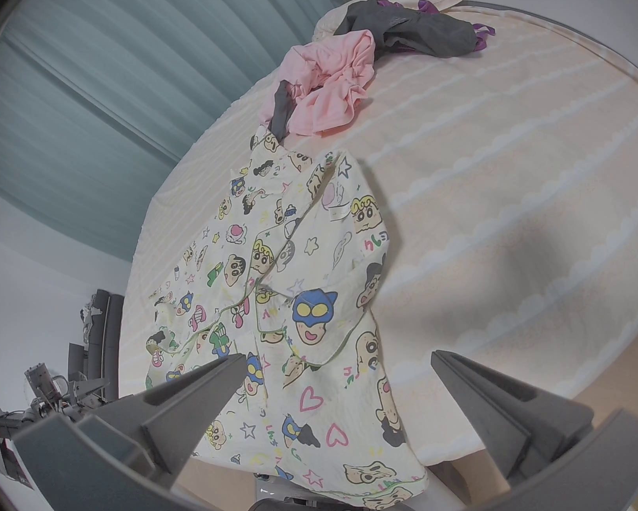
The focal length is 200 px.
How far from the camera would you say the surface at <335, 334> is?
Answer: It's 16.9 cm away.
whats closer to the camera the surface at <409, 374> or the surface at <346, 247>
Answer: The surface at <409, 374> is in front.
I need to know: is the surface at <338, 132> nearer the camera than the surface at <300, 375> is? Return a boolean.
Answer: false
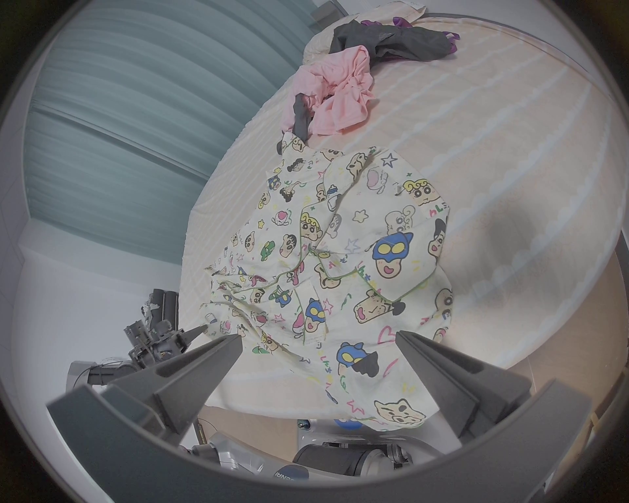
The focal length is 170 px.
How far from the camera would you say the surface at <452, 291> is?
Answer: It's 14.4 cm away.
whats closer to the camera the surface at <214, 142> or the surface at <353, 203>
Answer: The surface at <353, 203> is in front.
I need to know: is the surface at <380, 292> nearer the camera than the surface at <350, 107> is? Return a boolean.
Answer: true
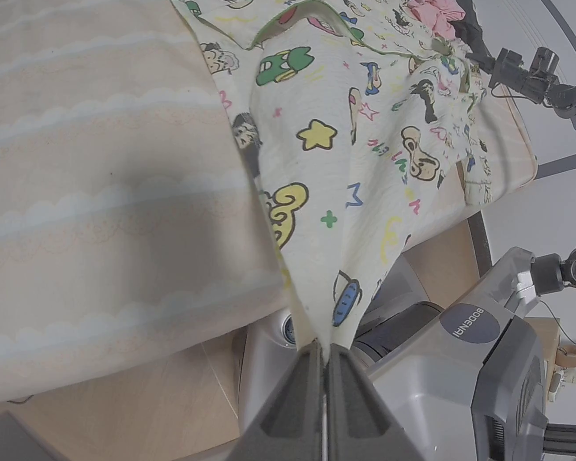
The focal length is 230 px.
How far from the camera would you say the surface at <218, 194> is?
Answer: It's 16.3 cm away.
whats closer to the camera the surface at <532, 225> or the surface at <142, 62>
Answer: The surface at <142, 62> is in front.
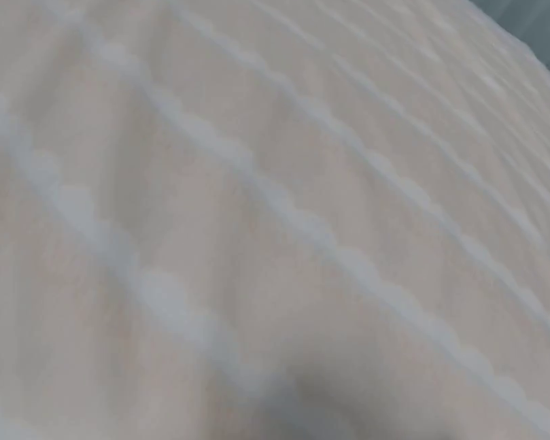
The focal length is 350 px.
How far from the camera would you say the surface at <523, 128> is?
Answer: It's 35.9 cm away.
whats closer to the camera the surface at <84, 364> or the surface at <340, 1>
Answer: The surface at <84, 364> is in front.
